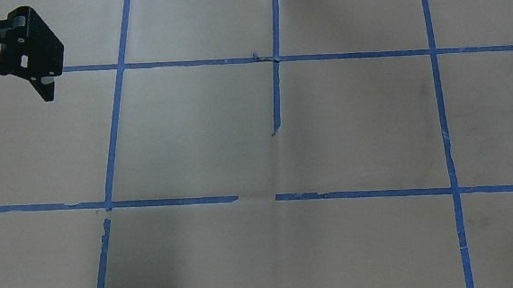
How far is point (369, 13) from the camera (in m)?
1.01
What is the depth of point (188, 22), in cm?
103.0
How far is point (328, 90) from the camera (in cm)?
95.1
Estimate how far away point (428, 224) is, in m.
0.86
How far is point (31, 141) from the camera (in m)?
0.94
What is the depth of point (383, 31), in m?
0.99
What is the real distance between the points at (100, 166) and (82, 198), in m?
0.05
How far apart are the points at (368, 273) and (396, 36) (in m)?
0.39
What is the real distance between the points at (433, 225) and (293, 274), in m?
0.20
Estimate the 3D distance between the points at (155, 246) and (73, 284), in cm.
12.1
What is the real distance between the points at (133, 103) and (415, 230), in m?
0.46
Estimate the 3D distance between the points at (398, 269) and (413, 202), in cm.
10.1
